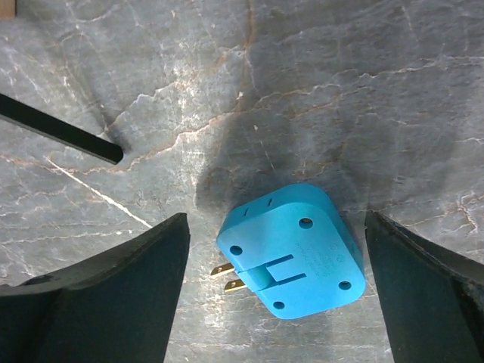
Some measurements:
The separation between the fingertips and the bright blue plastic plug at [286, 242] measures 12 mm.
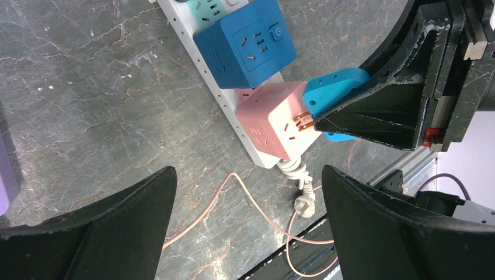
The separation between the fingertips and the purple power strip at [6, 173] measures 179 mm.
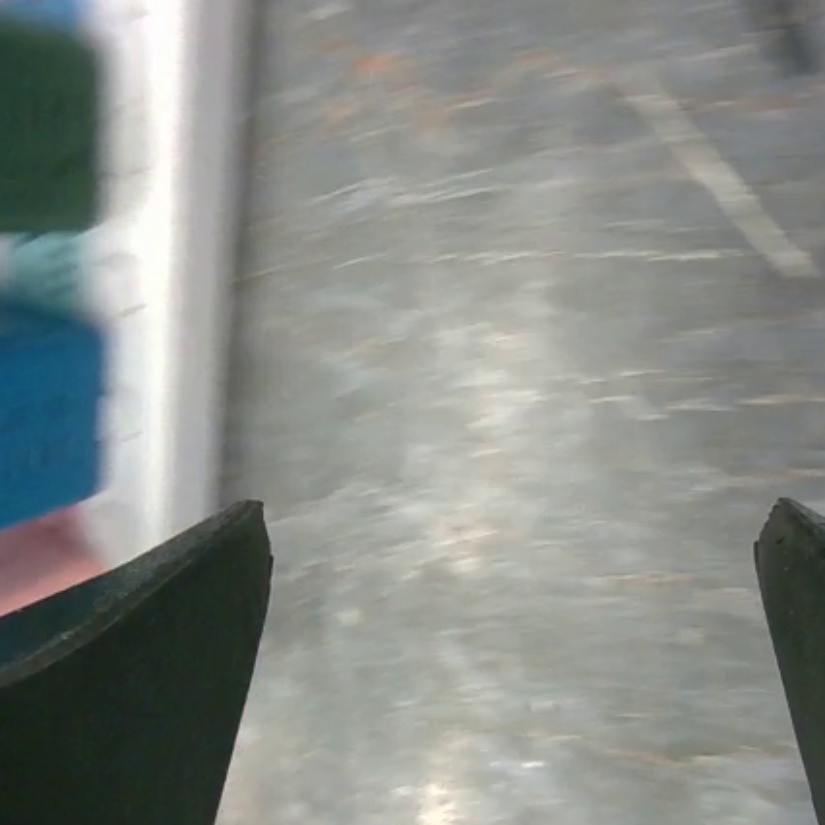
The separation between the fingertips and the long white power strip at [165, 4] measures 179 mm.
